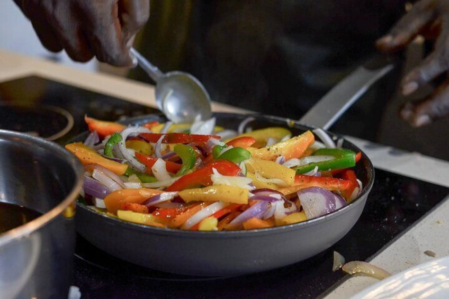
* **object length the red bell pepper slice located at column 177, row 137:** 8 centimeters
* **the sliced onion located at column 365, row 270 z-depth:** 77 centimeters
* **farthest of the yellow bell pepper slice located at column 216, row 194 and the red bell pepper slice located at column 177, row 137:** the red bell pepper slice
